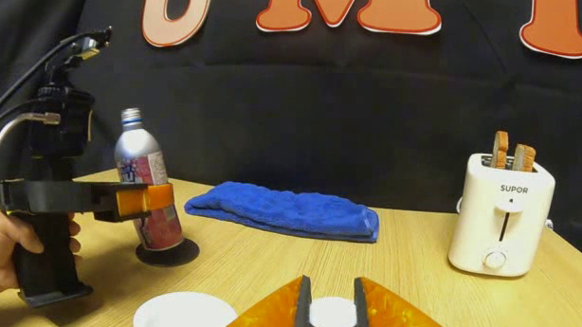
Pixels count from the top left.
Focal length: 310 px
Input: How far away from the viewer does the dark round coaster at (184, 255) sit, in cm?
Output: Roughly 40.2 cm.
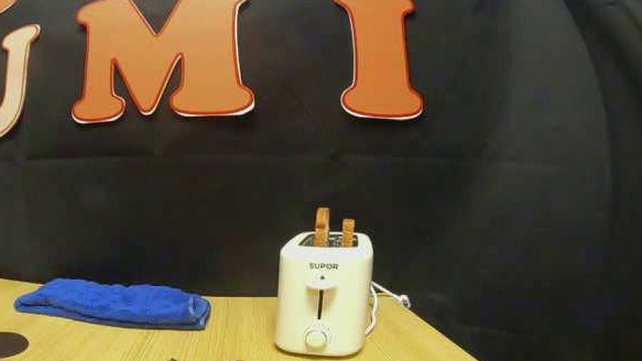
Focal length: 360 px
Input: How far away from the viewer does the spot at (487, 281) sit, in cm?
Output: Roughly 62.5 cm.
